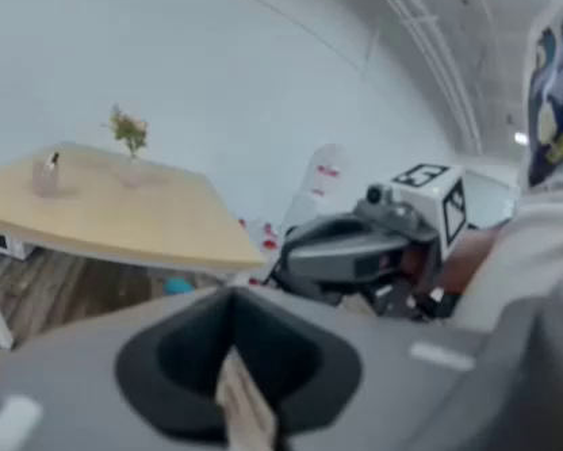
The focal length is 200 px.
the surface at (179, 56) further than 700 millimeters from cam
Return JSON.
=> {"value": true}
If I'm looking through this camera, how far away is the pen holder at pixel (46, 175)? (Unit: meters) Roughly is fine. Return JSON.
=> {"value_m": 0.31}
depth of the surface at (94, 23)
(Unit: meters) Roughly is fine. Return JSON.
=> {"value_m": 0.50}
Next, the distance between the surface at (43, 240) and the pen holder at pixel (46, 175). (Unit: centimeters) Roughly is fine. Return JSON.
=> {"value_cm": 20}
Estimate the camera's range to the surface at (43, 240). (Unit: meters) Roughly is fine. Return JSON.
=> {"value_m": 0.28}
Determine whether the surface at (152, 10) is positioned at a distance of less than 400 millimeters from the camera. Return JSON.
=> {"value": false}
